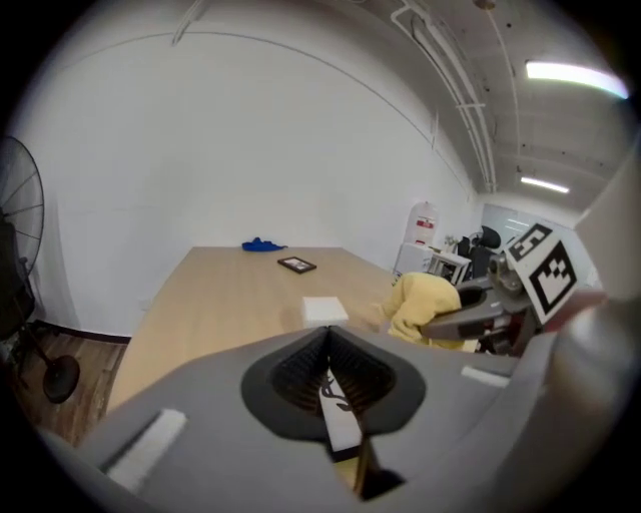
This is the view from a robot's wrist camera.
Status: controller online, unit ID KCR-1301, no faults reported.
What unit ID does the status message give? KCR-1301
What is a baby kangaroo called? A joey
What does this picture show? It shows a wooden table in a white-walled room, seen from a gripper's camera, with a yellow cloth and a few small items on the table.
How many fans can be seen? There is one fan.
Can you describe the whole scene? A light wooden table stands by a white wall, with a blue item, a small dark-framed object, a white block and a yellow cloth on or beside it. A black fan stands on the left, and another gripper with black-and-white square markers is on the right. Further back there are a water dispenser and office chairs under bright ceiling lights.
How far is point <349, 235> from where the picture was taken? 120 centimeters
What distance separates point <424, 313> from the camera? 15 centimeters
